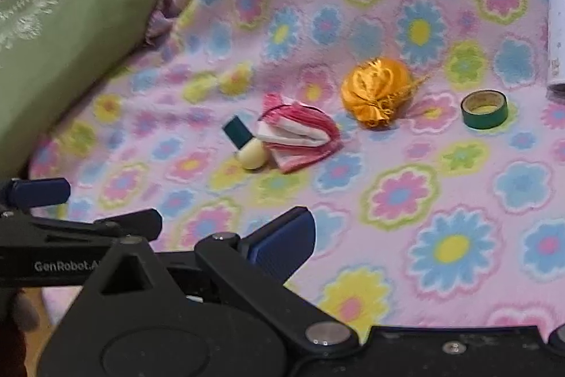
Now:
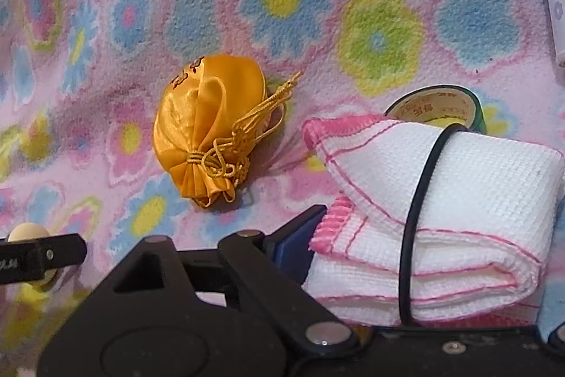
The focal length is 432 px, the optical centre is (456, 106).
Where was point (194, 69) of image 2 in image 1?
[374, 63]
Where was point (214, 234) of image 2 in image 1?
[374, 140]
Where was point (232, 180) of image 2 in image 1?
[388, 116]
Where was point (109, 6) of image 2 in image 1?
[309, 17]
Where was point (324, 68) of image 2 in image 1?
[436, 74]
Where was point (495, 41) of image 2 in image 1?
[521, 74]
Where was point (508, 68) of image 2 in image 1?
[525, 87]
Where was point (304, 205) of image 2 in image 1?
[422, 131]
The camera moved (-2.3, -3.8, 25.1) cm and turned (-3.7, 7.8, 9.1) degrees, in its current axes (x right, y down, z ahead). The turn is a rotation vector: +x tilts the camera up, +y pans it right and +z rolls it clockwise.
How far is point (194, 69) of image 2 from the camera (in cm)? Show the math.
In image 1: (374, 63)
Lens distortion: too large to triangulate
Estimated depth ~ 19.9 cm
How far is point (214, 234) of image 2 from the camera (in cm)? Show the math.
In image 1: (374, 140)
Lens distortion: too large to triangulate
Estimated depth ~ 17.5 cm
